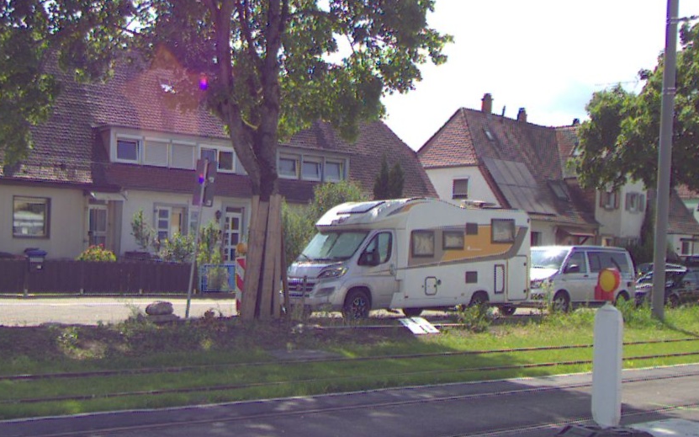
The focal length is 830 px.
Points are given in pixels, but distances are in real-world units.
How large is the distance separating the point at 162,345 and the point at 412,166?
30914mm

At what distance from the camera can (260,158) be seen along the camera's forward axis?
622 inches

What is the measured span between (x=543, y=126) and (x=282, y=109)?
132ft

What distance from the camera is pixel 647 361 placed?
46.3ft

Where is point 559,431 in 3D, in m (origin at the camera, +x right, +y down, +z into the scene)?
(1.87, 1.87, 7.91)

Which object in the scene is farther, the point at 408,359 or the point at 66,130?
the point at 66,130

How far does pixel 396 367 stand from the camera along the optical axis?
37.2 ft

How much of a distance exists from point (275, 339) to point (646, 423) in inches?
256

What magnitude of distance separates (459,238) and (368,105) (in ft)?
12.8

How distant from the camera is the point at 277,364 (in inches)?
441

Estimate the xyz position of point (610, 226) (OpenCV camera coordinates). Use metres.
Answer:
(15.25, 0.61, 53.39)

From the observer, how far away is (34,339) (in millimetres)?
11209

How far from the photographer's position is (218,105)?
1505cm

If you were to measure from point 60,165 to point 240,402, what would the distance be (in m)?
22.1

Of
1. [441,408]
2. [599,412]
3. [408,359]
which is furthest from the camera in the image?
[408,359]

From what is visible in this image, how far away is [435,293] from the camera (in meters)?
20.1

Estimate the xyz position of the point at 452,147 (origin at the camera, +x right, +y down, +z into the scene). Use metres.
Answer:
(5.42, -3.68, 47.70)

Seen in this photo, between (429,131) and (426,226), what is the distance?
3011 centimetres

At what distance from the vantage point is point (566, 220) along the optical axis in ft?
161

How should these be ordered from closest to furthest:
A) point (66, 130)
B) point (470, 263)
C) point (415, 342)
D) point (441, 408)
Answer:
point (441, 408)
point (415, 342)
point (470, 263)
point (66, 130)

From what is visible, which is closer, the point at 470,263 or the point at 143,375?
the point at 143,375

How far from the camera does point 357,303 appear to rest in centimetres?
1850

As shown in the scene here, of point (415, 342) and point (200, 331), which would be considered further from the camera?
point (415, 342)
